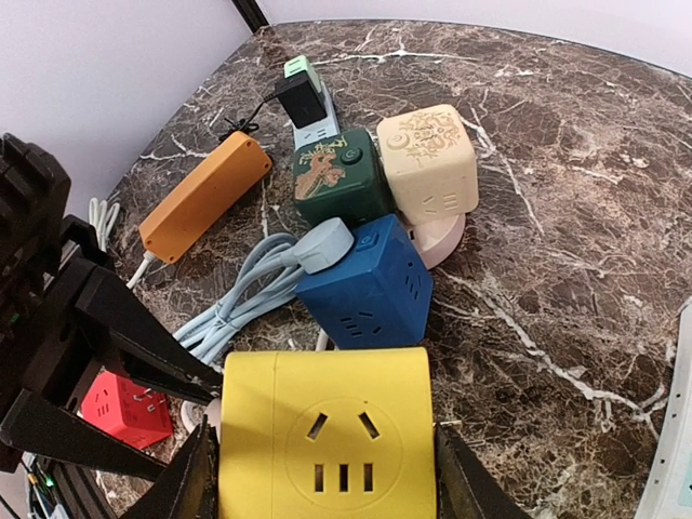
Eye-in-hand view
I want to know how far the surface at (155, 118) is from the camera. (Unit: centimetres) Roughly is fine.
Approximately 58 centimetres.

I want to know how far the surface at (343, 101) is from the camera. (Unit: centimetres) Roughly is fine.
Approximately 41 centimetres.

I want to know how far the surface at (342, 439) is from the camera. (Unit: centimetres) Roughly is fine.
Approximately 9 centimetres.

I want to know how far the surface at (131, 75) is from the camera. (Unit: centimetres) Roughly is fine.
Approximately 52 centimetres.

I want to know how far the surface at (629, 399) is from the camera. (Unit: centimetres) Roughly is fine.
Approximately 18 centimetres.

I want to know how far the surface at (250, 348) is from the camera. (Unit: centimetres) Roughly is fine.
Approximately 30 centimetres.

